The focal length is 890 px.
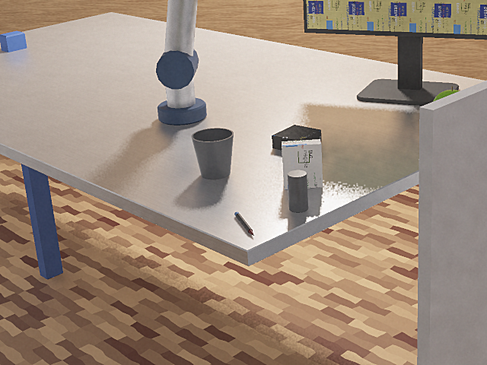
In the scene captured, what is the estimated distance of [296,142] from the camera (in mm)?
1635

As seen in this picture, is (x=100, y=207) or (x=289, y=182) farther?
(x=100, y=207)

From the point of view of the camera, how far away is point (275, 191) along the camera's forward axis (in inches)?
65.01

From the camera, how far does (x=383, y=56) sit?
421.7cm

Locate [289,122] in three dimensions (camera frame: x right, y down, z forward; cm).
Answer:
(10.5, -13.8, 202.2)

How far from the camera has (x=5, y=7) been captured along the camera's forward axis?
454.3cm

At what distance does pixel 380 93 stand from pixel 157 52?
0.86m

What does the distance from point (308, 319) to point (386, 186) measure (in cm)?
125.1

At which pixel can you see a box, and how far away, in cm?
(303, 160), 163.1 cm

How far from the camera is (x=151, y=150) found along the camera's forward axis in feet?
6.24

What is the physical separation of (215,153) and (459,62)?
8.936 feet

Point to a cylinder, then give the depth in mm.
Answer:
(297,191), 1538 mm

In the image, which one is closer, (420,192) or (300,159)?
(420,192)

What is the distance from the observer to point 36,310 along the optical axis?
2984 mm

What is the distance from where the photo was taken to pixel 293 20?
13.925 feet

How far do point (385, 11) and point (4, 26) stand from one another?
2.97 m

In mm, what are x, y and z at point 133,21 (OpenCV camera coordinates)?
(-396, -580, 3193)

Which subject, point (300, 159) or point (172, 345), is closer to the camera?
point (300, 159)

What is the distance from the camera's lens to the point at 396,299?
2.89 m
